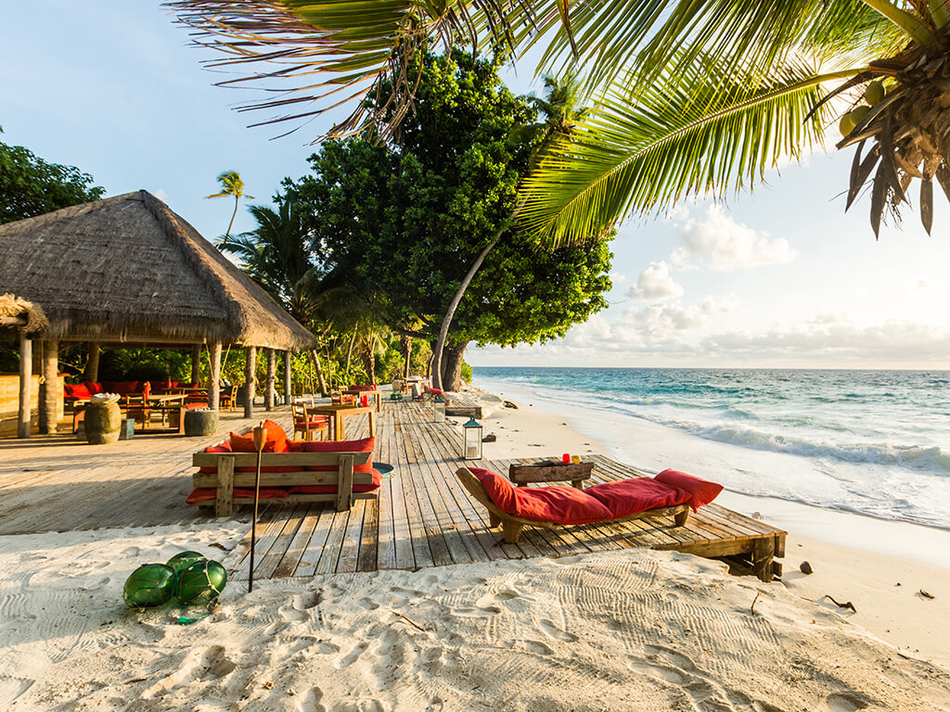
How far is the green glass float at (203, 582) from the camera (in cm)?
296.3
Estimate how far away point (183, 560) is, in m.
3.075
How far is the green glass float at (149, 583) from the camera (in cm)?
289.3
